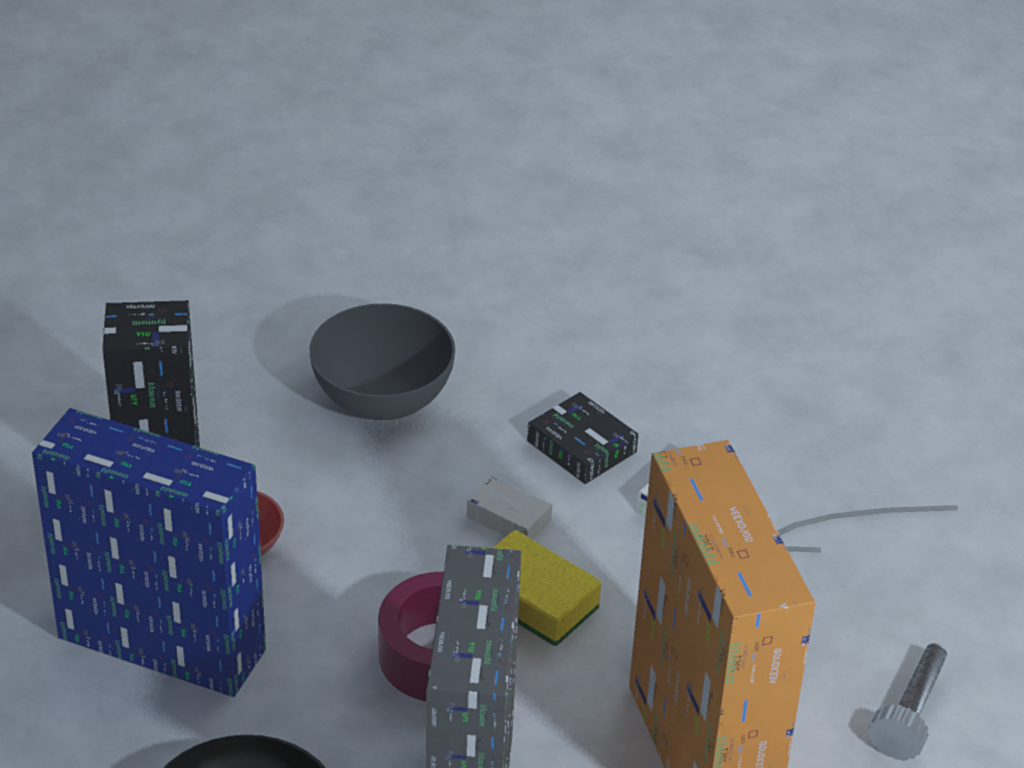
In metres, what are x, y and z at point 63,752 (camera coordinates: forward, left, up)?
(1.910, 0.374, -0.308)

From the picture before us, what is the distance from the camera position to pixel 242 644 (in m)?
1.944

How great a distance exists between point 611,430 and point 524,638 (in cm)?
26.4

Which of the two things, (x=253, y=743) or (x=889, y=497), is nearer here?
(x=253, y=743)

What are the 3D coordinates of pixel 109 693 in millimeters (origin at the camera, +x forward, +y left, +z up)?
(1961, 345, -265)

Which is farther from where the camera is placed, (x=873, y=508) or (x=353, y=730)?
(x=873, y=508)

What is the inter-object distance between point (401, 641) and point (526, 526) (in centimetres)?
20.3

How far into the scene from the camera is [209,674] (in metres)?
1.953

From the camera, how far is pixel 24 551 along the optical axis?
6.844ft

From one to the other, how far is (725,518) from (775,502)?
0.425 metres

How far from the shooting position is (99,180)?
8.275ft

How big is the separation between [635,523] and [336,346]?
0.359 meters

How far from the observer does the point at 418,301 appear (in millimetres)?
2379

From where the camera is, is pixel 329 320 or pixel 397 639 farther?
pixel 329 320

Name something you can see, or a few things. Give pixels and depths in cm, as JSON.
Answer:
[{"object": "box", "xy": [582, 437], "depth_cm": 218.9}]

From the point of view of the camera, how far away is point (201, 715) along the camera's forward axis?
1945 millimetres

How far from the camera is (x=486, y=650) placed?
171.1 centimetres

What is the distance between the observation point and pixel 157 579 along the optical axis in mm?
1901
